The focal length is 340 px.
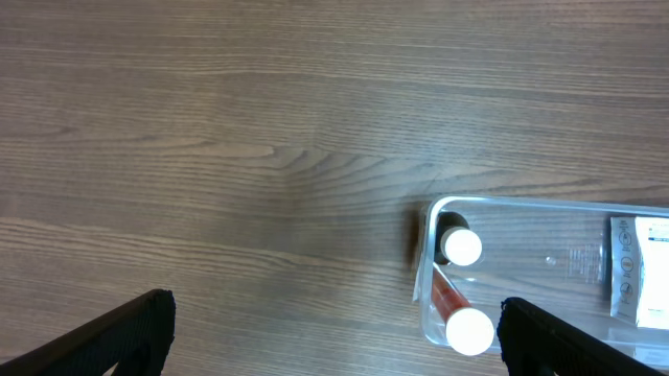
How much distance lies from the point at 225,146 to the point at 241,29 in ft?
0.469

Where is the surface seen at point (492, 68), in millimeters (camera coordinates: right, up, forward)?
(180, 140, 389)

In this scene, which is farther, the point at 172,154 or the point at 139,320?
the point at 172,154

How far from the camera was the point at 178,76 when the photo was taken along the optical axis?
1.346 ft

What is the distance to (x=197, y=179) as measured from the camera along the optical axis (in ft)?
1.332

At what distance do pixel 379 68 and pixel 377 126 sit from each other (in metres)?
0.069

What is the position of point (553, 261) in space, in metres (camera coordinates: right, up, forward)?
(0.245, -0.081, 0.380)

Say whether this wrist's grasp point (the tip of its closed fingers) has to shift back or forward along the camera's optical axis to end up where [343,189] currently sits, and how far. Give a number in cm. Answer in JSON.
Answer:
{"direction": "forward", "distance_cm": 30.0}

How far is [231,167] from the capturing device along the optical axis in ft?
1.325

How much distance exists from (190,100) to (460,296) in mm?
366

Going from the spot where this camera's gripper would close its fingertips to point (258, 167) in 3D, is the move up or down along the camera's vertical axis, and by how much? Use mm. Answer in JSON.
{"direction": "up", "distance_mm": 60}

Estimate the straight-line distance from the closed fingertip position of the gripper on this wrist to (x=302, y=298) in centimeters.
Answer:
31.7

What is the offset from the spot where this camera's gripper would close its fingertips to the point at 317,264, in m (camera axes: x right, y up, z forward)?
(-0.021, -0.054, 0.300)

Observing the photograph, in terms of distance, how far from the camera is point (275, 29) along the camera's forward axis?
0.404 meters

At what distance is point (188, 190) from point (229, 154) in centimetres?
6.6

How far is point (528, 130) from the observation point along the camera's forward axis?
0.385 metres

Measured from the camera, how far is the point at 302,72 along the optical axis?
0.401 metres

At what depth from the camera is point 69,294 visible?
1.356ft

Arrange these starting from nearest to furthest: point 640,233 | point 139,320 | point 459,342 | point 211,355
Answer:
point 139,320 → point 459,342 → point 640,233 → point 211,355

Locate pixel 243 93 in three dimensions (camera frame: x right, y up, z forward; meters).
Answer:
(-0.112, 0.115, 0.405)

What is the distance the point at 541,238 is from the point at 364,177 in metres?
0.213

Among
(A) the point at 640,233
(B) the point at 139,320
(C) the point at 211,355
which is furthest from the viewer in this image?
(C) the point at 211,355

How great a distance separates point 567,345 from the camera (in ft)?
0.224

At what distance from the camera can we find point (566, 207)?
37.8 cm

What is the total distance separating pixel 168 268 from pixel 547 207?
447 mm

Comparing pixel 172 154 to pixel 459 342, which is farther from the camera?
pixel 172 154
